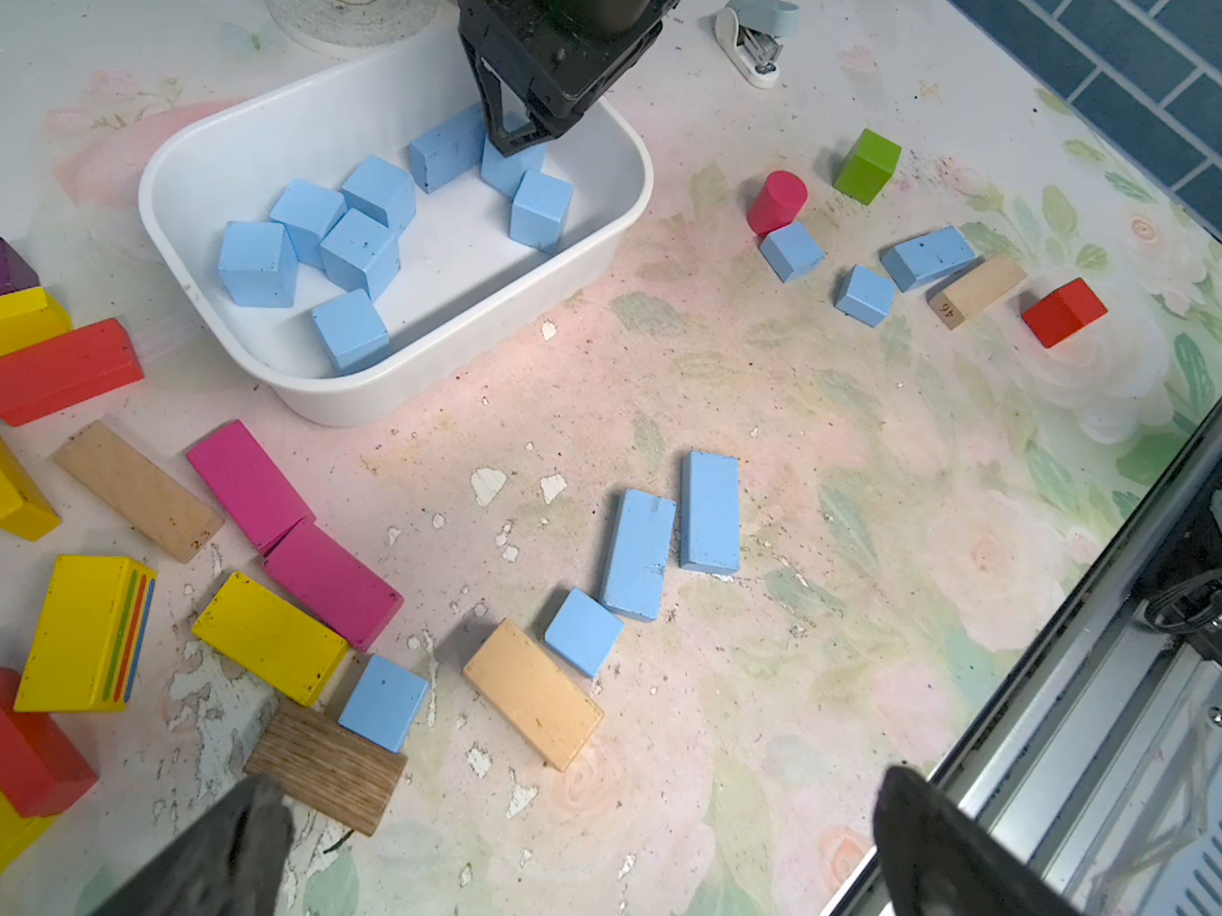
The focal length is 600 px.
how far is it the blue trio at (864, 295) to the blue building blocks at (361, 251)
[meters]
0.317
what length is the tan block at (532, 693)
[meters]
0.059
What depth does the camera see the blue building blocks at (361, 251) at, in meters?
0.323
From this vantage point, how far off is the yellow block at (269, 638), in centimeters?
26.4
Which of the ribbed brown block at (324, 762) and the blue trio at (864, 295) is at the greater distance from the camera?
blue trio
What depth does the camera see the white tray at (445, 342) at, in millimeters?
284
